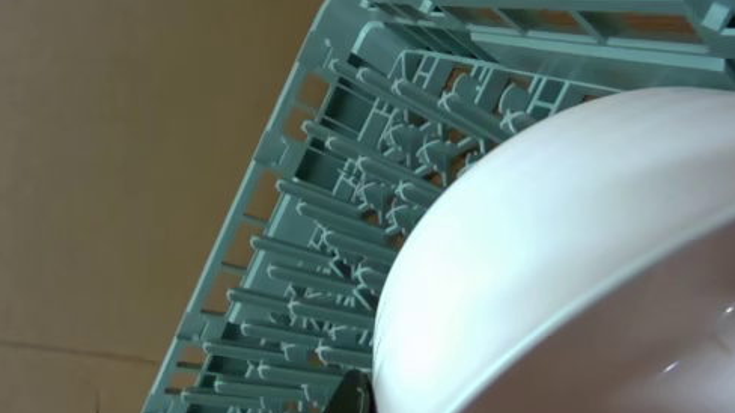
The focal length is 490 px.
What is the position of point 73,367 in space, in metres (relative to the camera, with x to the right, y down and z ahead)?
(-0.352, 0.192, 0.586)

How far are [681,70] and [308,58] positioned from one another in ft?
1.006

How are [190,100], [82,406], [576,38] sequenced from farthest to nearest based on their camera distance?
[82,406] > [190,100] > [576,38]

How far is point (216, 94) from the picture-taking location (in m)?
0.561

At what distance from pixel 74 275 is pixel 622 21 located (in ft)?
1.915

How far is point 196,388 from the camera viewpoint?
19.26 inches

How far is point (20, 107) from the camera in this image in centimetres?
48.8

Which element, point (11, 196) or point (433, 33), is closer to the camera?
point (433, 33)

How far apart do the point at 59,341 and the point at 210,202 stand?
0.771ft

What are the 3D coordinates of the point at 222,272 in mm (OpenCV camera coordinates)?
(-137, 62, 466)

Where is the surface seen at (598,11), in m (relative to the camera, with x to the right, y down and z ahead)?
(0.097, -0.081, 0.203)

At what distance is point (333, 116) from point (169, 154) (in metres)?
0.218

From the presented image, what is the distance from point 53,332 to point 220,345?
24.3cm

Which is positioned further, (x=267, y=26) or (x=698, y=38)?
(x=267, y=26)

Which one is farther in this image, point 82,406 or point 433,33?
point 82,406

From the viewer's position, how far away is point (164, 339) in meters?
0.626

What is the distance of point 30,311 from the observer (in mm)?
548

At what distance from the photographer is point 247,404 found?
465 millimetres

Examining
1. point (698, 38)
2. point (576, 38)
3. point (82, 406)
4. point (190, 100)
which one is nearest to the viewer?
point (698, 38)

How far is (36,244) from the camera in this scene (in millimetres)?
531

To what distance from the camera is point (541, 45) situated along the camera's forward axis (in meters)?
0.264

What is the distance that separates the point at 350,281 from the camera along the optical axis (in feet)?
1.350

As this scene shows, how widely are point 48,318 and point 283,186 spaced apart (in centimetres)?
36.4
